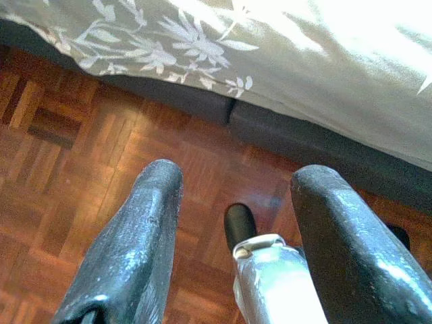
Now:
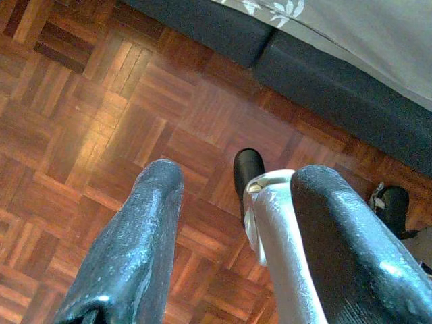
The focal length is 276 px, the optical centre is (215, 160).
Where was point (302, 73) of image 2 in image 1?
[267, 134]
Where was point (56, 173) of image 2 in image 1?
[50, 246]
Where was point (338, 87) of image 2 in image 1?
[303, 144]
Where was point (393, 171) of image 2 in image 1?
[387, 210]
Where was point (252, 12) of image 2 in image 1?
[210, 87]
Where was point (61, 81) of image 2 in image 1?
[52, 158]
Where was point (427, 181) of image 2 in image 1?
[425, 217]
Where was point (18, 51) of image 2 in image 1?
[13, 135]
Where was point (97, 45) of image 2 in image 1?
[84, 121]
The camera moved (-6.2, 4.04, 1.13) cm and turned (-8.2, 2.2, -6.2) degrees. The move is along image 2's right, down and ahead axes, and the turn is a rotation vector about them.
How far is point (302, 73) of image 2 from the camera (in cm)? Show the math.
In image 1: (267, 134)
Lens distortion: small
Without the rotation = (267, 134) rotated by (8.2, -2.2, 6.2) degrees = (262, 99)
Parallax in x = 262 − 302 = -40 px
Pixels from centre = 262 − 215 = 47 px
Depth = (focal length × move right − pixels from centre × move ahead) ÷ parallax = (276 × (-6.2) − 47 × 1.13) ÷ (-40) = (-1711.2 − 53.11) ÷ (-40) = -1764.31 ÷ (-40) = 44.1 cm
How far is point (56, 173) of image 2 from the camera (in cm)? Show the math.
In image 1: (50, 246)
Lens distortion: small
Without the rotation = (50, 246) rotated by (8.2, -2.2, 6.2) degrees = (34, 187)
Parallax in x = 34 − 56 = -22 px
Pixels from centre = 34 − 215 = -181 px
Depth = (focal length × move right − pixels from centre × move ahead) ÷ parallax = (276 × (-6.2) − (-181) × 1.13) ÷ (-22) = (-1711.2 − (-204.53)) ÷ (-22) = -1506.67 ÷ (-22) = 68.5 cm
